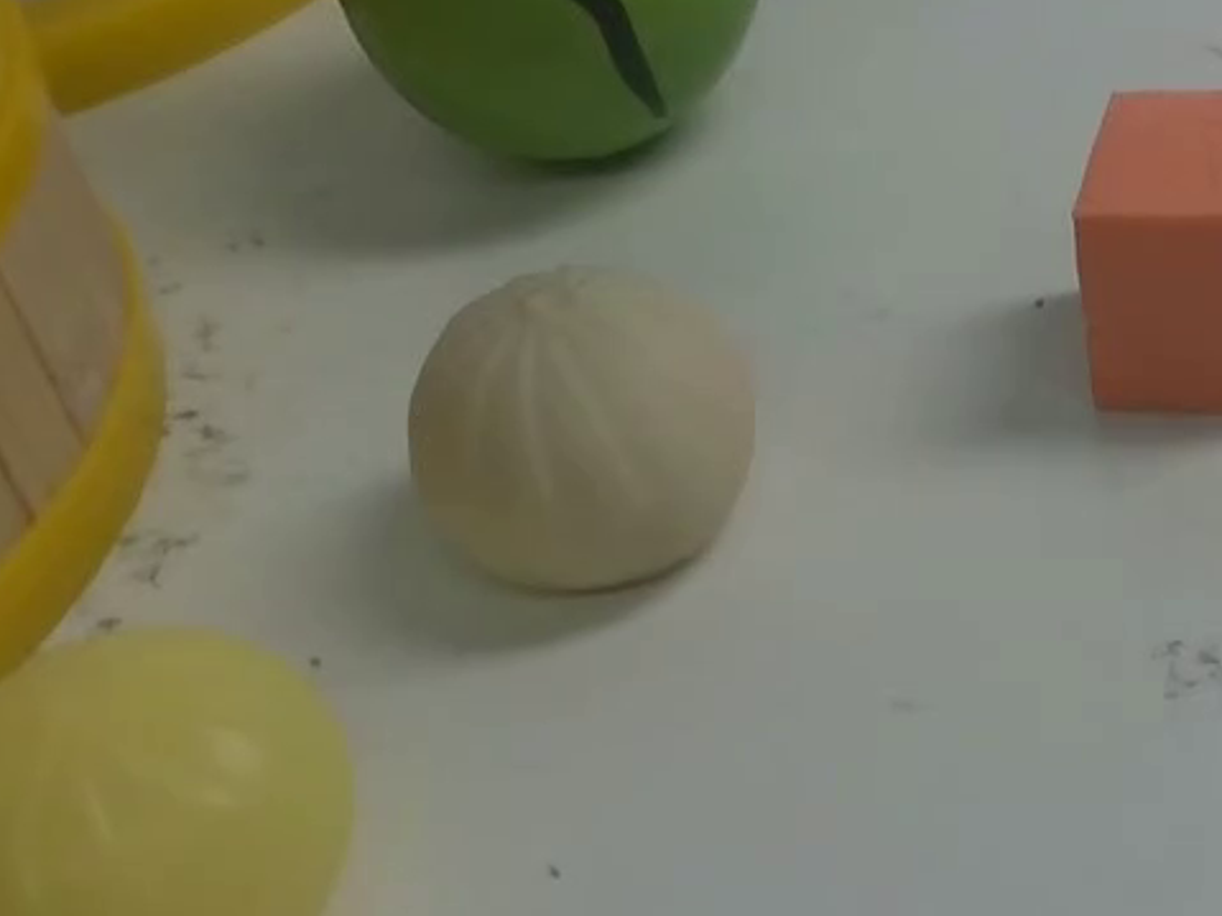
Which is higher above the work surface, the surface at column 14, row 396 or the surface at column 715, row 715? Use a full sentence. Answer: The one that's higher is the surface at column 14, row 396.
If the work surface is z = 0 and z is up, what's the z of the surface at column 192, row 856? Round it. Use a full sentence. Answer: Measured up from the work surface, the surface at column 192, row 856 is at 1 inch.
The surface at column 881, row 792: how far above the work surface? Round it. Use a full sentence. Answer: Measured up from the work surface, the surface at column 881, row 792 is at 0 inches.
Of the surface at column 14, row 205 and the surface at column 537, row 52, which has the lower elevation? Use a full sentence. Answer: The one that's lower is the surface at column 537, row 52.
